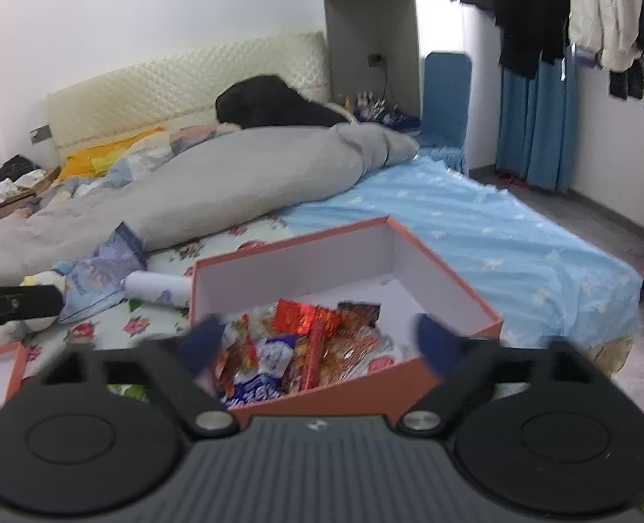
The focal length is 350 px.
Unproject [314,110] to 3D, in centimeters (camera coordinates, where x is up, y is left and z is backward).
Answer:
(59.8, 2.9, -131.0)

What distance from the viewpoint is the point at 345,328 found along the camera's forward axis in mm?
501

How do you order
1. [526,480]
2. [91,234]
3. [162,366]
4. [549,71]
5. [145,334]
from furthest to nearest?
[549,71]
[91,234]
[145,334]
[162,366]
[526,480]

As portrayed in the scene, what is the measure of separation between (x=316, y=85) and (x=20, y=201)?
196.2 cm

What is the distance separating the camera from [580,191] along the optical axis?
1881 mm

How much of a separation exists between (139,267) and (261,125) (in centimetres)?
84.7

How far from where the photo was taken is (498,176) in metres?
2.34

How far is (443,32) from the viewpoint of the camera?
5.529 ft

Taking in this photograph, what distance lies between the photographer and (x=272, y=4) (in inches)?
68.82

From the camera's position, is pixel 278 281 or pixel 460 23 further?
pixel 460 23

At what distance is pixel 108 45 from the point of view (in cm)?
154.7

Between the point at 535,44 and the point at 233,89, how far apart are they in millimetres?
1310

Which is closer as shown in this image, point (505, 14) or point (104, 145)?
point (505, 14)

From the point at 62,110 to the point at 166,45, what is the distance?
770mm

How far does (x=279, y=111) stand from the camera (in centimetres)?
127.5

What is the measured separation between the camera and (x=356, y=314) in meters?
0.51

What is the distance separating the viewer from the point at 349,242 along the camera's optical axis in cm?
59.0

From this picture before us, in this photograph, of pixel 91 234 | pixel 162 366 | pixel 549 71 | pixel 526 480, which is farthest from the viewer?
pixel 549 71

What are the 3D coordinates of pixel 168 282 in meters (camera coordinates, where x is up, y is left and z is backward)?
(-0.042, 0.280, -0.604)

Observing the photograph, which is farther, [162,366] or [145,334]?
[145,334]

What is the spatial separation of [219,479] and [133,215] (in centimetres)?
90.6

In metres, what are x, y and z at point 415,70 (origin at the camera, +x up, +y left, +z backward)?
(1.129, -0.560, -1.823)

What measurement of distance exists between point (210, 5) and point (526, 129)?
2216 millimetres
